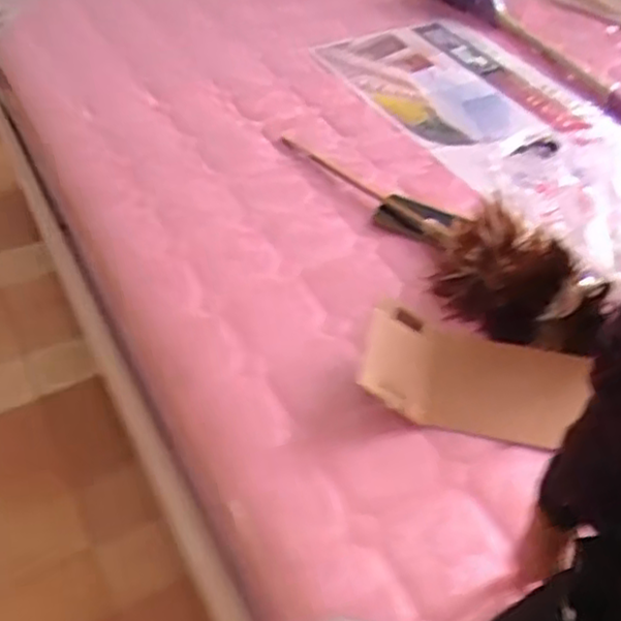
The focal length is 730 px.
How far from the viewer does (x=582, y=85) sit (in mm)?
1374

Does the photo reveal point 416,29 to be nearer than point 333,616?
No

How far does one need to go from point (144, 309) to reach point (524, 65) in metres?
0.905

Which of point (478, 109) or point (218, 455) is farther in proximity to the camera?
point (478, 109)

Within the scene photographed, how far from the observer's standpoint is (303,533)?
748 millimetres

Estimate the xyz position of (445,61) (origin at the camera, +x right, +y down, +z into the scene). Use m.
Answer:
(0.257, -0.472, 1.368)

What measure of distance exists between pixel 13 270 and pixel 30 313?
0.324 ft

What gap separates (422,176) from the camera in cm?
115.0

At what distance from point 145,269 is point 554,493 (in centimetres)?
63.8

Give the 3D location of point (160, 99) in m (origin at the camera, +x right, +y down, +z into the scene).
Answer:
(-0.244, -0.345, 1.210)

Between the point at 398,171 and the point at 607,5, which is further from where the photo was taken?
the point at 607,5

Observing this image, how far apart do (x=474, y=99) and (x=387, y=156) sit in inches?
9.03

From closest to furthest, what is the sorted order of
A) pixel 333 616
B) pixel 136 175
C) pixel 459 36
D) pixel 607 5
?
pixel 333 616 → pixel 136 175 → pixel 459 36 → pixel 607 5

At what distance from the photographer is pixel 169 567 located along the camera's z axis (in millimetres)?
1237

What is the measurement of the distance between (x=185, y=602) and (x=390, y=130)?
0.826 m

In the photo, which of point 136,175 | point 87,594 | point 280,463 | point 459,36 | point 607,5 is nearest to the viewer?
point 280,463

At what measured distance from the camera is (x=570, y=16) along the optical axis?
1568 mm

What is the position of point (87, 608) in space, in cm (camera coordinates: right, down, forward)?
(-35.4, 47.3, 120.2)

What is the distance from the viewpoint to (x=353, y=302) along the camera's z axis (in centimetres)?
97.3

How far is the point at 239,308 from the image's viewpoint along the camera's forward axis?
3.118 ft

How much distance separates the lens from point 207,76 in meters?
1.230

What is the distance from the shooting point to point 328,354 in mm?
915

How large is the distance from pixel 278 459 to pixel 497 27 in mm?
1096
